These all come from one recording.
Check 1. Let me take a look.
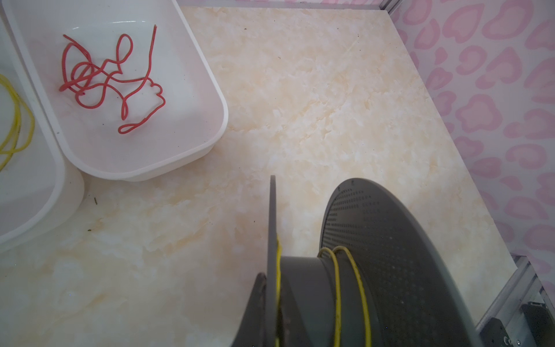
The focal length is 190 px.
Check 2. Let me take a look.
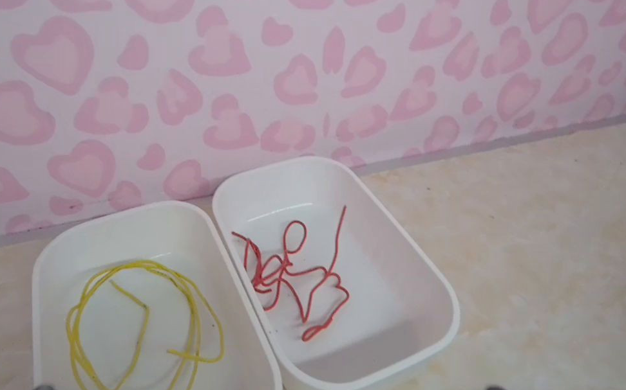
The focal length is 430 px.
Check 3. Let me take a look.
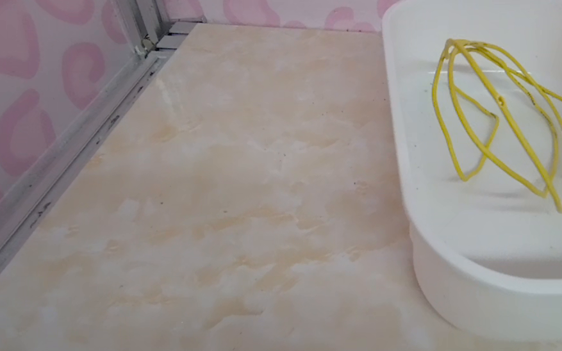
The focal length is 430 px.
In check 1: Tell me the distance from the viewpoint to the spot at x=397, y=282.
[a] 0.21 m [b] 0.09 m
[b] 0.09 m
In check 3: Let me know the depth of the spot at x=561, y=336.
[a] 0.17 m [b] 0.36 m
[a] 0.17 m
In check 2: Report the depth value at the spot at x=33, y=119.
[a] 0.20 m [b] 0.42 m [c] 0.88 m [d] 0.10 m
[b] 0.42 m
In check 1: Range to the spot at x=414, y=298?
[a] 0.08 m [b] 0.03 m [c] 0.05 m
[a] 0.08 m
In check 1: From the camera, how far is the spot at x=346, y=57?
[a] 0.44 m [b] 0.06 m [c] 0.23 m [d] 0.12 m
[a] 0.44 m
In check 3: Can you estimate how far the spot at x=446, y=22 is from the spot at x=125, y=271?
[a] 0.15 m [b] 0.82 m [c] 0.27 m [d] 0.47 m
[c] 0.27 m
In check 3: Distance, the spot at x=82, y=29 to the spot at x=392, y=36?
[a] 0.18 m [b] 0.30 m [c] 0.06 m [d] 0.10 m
[b] 0.30 m
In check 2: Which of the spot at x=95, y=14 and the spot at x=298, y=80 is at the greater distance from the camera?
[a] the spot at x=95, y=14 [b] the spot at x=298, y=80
[b] the spot at x=298, y=80
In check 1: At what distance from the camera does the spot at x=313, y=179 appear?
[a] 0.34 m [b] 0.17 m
[a] 0.34 m
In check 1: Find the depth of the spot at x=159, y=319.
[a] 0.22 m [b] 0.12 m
[a] 0.22 m
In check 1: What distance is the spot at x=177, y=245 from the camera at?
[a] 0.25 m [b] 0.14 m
[a] 0.25 m
